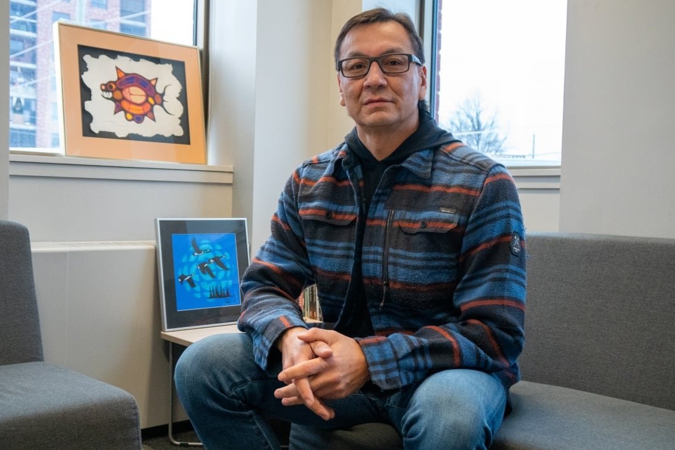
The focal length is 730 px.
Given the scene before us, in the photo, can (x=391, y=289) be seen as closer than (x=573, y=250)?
Yes

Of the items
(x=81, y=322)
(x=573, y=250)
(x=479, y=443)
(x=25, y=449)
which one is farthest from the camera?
(x=81, y=322)

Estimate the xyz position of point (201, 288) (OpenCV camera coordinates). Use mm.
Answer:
(-512, 238, 2735)

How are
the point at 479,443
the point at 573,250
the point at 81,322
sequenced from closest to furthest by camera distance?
the point at 479,443 → the point at 573,250 → the point at 81,322

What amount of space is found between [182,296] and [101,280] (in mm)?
306

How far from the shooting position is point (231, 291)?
285 cm

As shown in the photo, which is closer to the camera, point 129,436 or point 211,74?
point 129,436

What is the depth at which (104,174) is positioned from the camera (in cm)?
279

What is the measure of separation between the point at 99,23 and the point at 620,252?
2.22 m

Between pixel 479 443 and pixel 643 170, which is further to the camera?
pixel 643 170

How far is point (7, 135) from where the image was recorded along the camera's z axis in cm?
231

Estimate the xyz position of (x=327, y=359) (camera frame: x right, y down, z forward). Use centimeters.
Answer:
(-2, 27, 146)

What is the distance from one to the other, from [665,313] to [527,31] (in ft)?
4.55

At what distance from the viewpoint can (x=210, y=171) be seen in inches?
121

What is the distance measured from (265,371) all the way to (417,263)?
41 centimetres

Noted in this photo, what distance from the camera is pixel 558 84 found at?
8.76 feet

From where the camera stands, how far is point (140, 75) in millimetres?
3048

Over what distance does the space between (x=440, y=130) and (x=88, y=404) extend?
3.52 ft

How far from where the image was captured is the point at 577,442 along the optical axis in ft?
4.68

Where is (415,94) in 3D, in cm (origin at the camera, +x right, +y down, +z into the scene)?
(19, -32, 178)

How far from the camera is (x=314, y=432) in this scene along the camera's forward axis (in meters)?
1.66

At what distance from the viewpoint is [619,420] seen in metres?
1.57

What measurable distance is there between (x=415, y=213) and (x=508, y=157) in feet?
4.20
